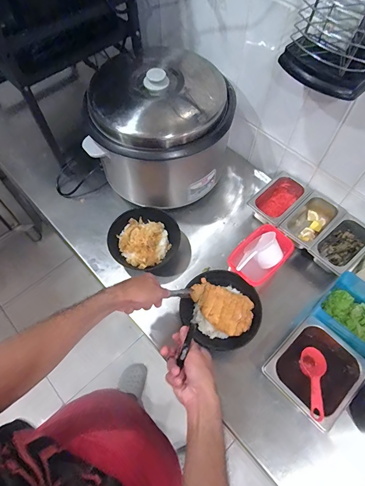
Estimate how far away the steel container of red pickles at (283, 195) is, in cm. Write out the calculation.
Edges: (258, 219), (298, 179)
True size ≈ 16.3 cm
Size in the image = √((298 - 258)² + (219 - 179)²) = 57 px
Focal length ≈ 310 px
Depth = focal length · true size / size in the image = 310 · 16.3 / 57 = 88.6 cm
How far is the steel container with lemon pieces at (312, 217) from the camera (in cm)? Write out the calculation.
Edges: (292, 240), (331, 200)
True size ≈ 15.2 cm
Size in the image = √((331 - 292)² + (240 - 200)²) = 56 px
Depth = focal length · true size / size in the image = 310 · 15.2 / 56 = 84.1 cm
